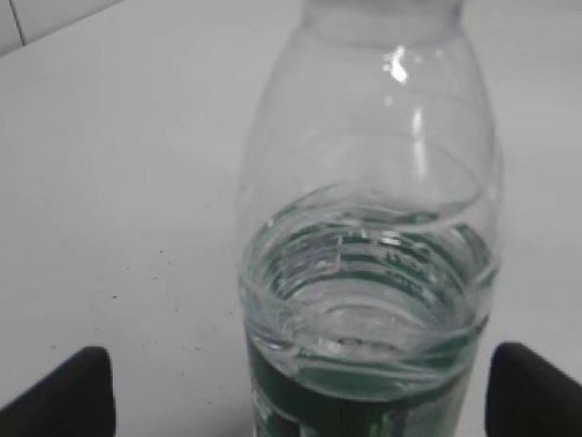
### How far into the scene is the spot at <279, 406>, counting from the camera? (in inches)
5.3 inches

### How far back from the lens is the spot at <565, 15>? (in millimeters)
518 millimeters

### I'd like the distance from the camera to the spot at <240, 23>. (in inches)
20.7 inches

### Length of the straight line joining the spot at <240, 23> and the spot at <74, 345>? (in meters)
0.374 meters

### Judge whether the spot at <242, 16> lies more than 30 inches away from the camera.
no

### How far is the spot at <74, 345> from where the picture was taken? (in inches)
9.3 inches

